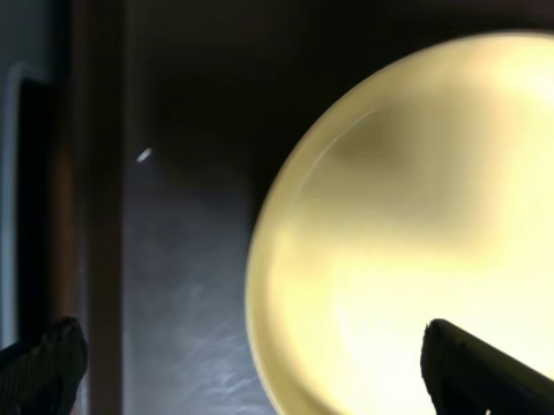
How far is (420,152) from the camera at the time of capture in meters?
0.159

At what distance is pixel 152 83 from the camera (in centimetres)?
14.7

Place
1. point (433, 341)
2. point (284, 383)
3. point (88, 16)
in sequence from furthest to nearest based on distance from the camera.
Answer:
point (284, 383) > point (88, 16) > point (433, 341)

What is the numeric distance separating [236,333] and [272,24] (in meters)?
0.130

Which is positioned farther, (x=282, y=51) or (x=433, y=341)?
(x=282, y=51)

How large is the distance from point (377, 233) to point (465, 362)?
0.276ft

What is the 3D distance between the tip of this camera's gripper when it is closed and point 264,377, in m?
0.075

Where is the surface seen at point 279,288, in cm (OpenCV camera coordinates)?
(0.1, 3.5, 16.1)

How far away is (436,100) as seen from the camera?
15.6 cm

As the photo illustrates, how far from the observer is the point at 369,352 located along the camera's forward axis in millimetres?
169

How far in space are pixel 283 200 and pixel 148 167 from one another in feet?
0.188

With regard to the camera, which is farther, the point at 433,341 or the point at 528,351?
the point at 528,351

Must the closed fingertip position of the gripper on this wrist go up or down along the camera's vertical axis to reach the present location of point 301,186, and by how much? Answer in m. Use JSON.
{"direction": "up", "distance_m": 0.043}

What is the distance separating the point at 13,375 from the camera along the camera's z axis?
0.064 meters

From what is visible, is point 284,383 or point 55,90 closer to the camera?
point 55,90

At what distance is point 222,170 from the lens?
0.503ft

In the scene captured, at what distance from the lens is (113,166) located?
14.9cm

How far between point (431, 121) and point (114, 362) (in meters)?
0.169

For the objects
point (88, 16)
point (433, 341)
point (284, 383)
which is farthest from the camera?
point (284, 383)

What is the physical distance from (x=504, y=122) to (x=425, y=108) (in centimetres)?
3.3

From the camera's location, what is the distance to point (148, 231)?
154 mm

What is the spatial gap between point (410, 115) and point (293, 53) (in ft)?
0.176

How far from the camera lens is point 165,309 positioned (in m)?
0.159

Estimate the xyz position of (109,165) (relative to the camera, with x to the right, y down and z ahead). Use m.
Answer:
(-0.069, -0.017, 0.149)

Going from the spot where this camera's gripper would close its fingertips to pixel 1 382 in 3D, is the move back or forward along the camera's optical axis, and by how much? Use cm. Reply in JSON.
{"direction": "back", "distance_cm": 3.3}

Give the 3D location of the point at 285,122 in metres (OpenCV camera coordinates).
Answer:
(0.003, -0.034, 0.153)

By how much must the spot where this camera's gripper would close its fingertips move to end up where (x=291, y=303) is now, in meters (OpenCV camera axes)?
(0.014, 0.008, 0.068)
